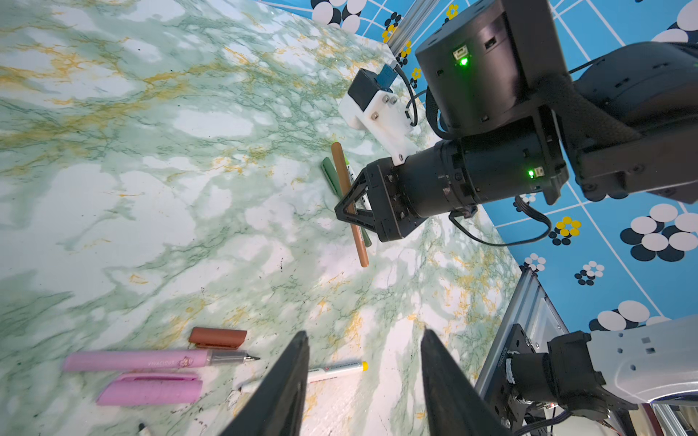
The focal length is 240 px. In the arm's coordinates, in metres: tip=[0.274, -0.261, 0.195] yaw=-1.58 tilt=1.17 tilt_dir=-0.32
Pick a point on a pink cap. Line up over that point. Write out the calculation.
Pink cap: pixel (151, 389)
Where the gripper would land: (242, 366)
Error right in the picture ≈ -0.059 m
Error up in the picture ≈ -0.014 m
Picture right, in the arm's axes = (cos(yaw), sin(yaw)) = (cos(-1.58), sin(-1.58)) = (-0.009, -1.000)
Picture up, in the arm's axes = (-sin(yaw), cos(yaw)) = (1.000, -0.009)
Move = error right · picture right + error up · picture up = -0.059 · (-0.009, -1.000) + (-0.014) · (1.000, -0.009) = (-0.013, 0.059) m
Target = tip + move = (0.274, -0.261) + (-0.013, 0.059) = (0.261, -0.202) m
Length of the move = √((-0.013)² + 0.059²) = 0.060 m
Already lined up (within 0.02 m)? 0.060 ≥ 0.02, so no
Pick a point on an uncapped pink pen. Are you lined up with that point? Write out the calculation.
Uncapped pink pen: pixel (135, 360)
Where the gripper would land: (242, 366)
Error right in the picture ≈ -0.074 m
Error up in the picture ≈ 0.002 m
Picture right, in the arm's axes = (cos(yaw), sin(yaw)) = (cos(-1.58), sin(-1.58)) = (-0.009, -1.000)
Picture up, in the arm's axes = (-sin(yaw), cos(yaw)) = (1.000, -0.009)
Move = error right · picture right + error up · picture up = -0.074 · (-0.009, -1.000) + 0.002 · (1.000, -0.009) = (0.003, 0.074) m
Target = tip + move = (0.274, -0.261) + (0.003, 0.074) = (0.277, -0.187) m
Length of the move = √(0.003² + 0.074²) = 0.074 m
Lined up (within 0.02 m)? 0.074 ≥ 0.02, so no
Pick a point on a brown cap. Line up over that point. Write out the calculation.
Brown cap: pixel (217, 337)
Where the gripper would land: (242, 366)
Error right in the picture ≈ -0.027 m
Error up in the picture ≈ 0.019 m
Picture right, in the arm's axes = (cos(yaw), sin(yaw)) = (cos(-1.58), sin(-1.58)) = (-0.009, -1.000)
Picture up, in the arm's axes = (-sin(yaw), cos(yaw)) = (1.000, -0.009)
Move = error right · picture right + error up · picture up = -0.027 · (-0.009, -1.000) + 0.019 · (1.000, -0.009) = (0.019, 0.027) m
Target = tip + move = (0.274, -0.261) + (0.019, 0.027) = (0.293, -0.234) m
Length of the move = √(0.019² + 0.027²) = 0.033 m
Already lined up (within 0.02 m)? 0.033 ≥ 0.02, so no
